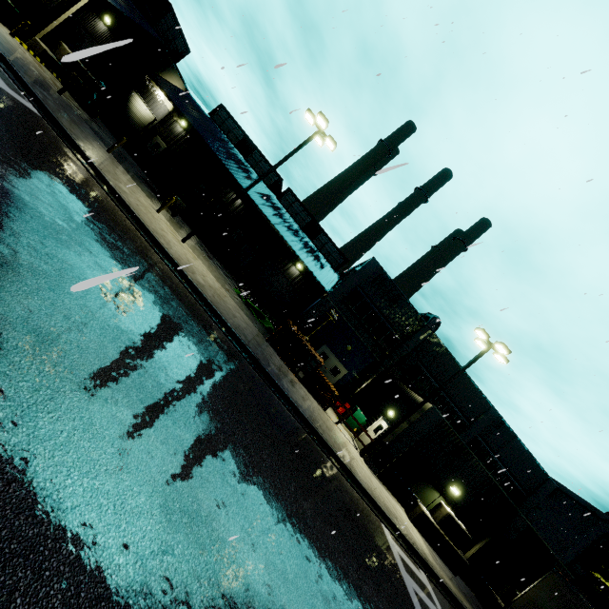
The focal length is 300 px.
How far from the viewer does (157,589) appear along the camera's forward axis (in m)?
3.02

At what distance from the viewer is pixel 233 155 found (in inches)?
1166

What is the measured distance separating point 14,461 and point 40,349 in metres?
1.57

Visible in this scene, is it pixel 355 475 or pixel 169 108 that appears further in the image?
pixel 169 108

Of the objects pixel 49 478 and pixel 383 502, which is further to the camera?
pixel 383 502

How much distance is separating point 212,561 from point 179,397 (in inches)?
110

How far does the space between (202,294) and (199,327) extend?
265 centimetres

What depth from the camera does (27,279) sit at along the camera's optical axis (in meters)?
4.53

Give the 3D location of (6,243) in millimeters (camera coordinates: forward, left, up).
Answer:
(4699, 4604, 947)

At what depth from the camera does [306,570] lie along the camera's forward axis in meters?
5.43

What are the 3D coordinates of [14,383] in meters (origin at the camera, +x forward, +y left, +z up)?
(3.24, 3.09, -0.85)

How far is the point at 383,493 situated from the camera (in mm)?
15195

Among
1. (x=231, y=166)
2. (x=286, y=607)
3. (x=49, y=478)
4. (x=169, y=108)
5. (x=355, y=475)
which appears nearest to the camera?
(x=49, y=478)

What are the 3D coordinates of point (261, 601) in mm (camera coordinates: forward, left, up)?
(4031, 573, -3937)

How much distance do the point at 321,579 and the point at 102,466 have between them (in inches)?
185

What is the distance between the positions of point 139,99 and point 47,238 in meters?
29.9

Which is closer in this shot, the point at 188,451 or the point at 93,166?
the point at 188,451

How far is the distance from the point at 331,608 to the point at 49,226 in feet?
29.2

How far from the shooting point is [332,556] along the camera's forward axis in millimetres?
6633

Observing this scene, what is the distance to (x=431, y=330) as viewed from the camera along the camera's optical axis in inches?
948

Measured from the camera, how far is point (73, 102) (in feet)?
63.9

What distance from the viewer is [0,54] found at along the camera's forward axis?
11586mm

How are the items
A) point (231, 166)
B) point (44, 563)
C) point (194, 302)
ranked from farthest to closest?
point (231, 166)
point (194, 302)
point (44, 563)
